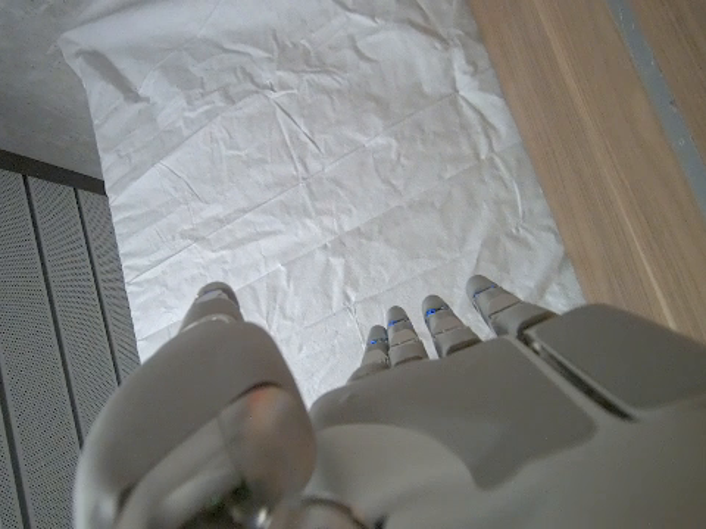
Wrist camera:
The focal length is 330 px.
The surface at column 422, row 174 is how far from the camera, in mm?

569 mm.

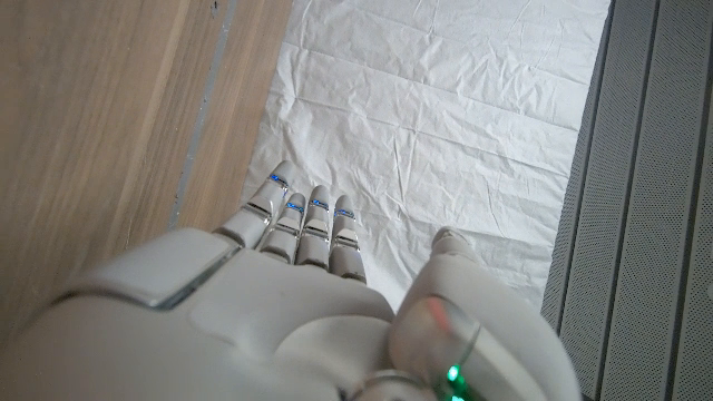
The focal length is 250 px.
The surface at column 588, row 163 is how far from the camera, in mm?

1350 mm.

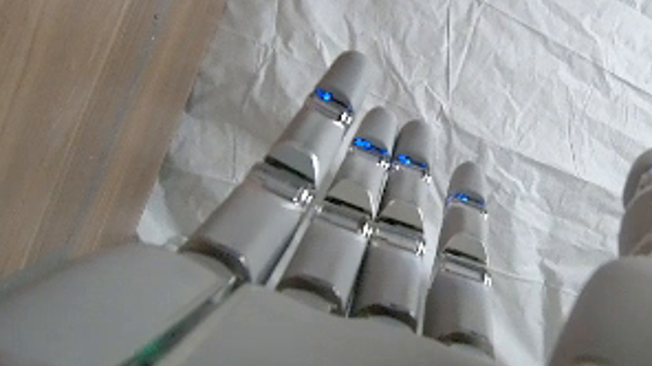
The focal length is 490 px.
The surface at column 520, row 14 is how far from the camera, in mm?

804 mm.

